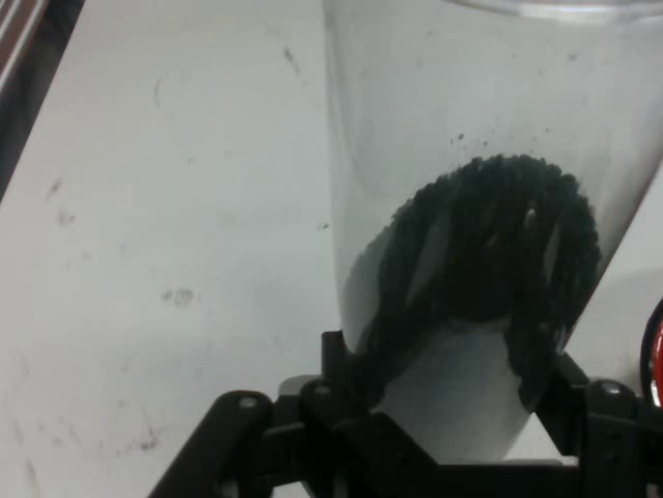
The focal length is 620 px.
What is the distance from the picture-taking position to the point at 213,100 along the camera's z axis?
1.748ft

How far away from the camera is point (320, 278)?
15.81 inches

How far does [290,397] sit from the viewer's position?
0.465ft

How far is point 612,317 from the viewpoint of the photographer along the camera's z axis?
35.6 cm

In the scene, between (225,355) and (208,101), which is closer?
(225,355)

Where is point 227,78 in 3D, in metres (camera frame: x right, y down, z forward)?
(-0.091, -0.148, 0.549)

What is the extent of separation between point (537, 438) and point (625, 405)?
8.13 inches

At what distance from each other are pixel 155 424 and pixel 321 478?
25.2cm

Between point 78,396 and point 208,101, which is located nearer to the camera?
point 78,396

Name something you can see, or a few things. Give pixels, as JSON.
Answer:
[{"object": "dark filling", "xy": [487, 260]}, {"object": "jar", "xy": [487, 208]}]

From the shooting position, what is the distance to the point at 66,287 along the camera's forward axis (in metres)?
0.425

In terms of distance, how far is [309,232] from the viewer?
1.401 ft

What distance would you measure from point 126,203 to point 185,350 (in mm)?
143

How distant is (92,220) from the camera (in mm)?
462

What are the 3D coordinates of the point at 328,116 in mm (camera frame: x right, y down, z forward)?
(-2, -102, 484)

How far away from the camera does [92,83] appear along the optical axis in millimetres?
571

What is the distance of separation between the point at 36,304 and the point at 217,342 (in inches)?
5.24

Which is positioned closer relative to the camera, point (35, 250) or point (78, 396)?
point (78, 396)
